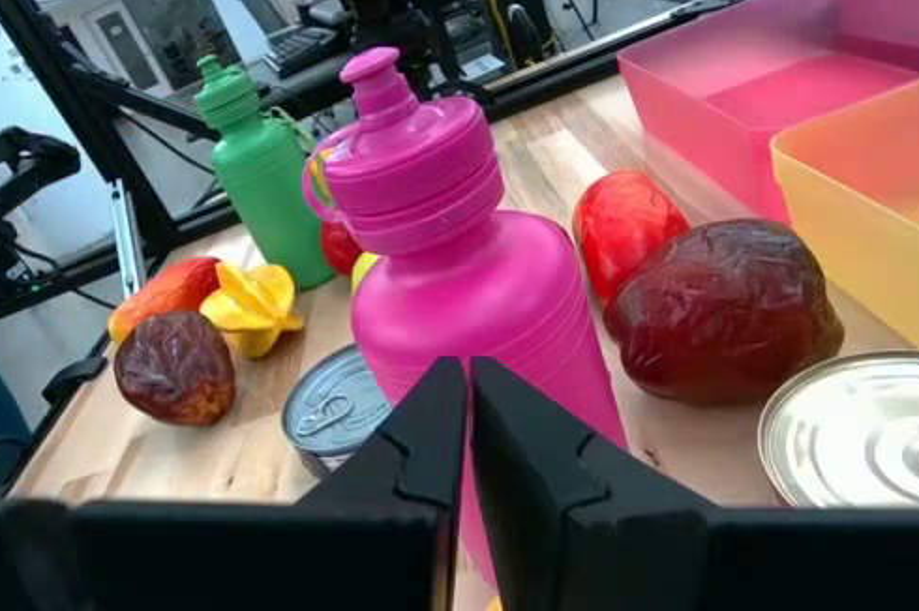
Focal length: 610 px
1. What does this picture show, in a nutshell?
It shows a gripper's view of a wooden table holding squeeze bottles, cans, fruit-like objects and colourful bins.
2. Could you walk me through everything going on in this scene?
A black gripper points at a bright pink squeeze bottle standing on a light wooden table. Around it are a green bottle, metal cans, fruit-like items such as a yellow star-shaped one and wrinkled dark red ones, and pink and yellow-orange bins. Behind the table are a black frame, a keyboard and other equipment.
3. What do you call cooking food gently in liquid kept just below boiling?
Simmering
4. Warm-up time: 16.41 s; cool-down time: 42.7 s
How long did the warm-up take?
16.41 s
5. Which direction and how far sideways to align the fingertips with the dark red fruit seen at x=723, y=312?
0.114 m right.
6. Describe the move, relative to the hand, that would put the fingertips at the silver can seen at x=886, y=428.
0.144 m right; 0.059 m down; 0.070 m forward.
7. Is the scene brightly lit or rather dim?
It is brightly lit, with the tabletop objects easy to see.
